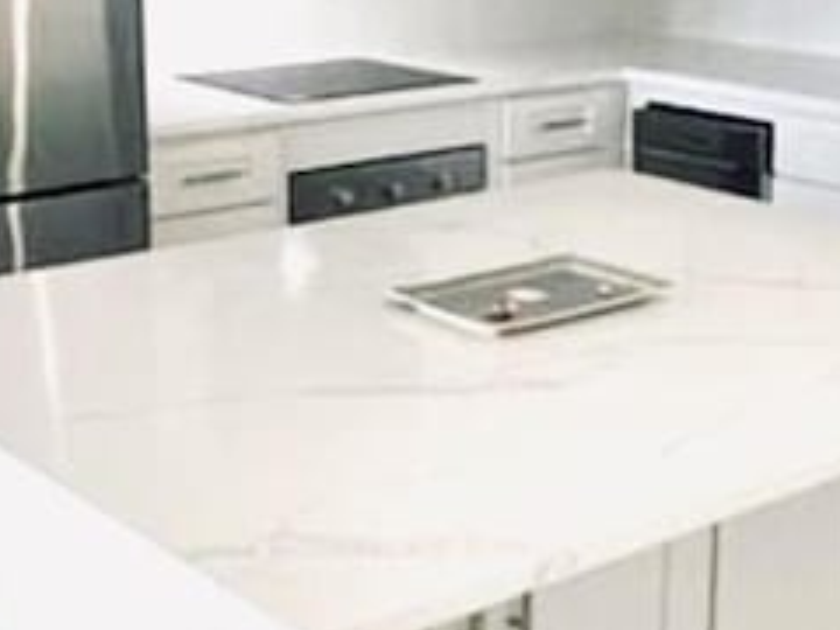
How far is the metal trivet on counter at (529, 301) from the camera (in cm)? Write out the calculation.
Opposite edges: (412, 315), (652, 276)
Real span ≈ 34.1 cm
Apparent span = √((652 - 412)² + (315 - 276)²) = 243 px
Focal length ≈ 1790 px
Depth = focal length × real span / apparent span = 1790 × 34.1 / 243 = 251.2 cm
